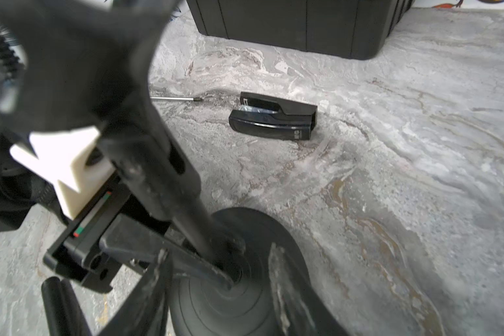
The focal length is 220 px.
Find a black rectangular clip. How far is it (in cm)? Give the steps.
Pixel: (273, 117)
Opposite edges: (232, 110), (315, 125)
Size in pixels = √((315 − 232)² + (125 − 110)²) = 84 px
Physical size ≈ 10.2 cm
Distance = focal length × physical size ÷ size in pixels = 220 × 10.2 ÷ 84 = 26.7 cm
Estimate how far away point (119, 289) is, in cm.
21.0
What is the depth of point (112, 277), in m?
0.16
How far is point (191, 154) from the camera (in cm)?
29.9
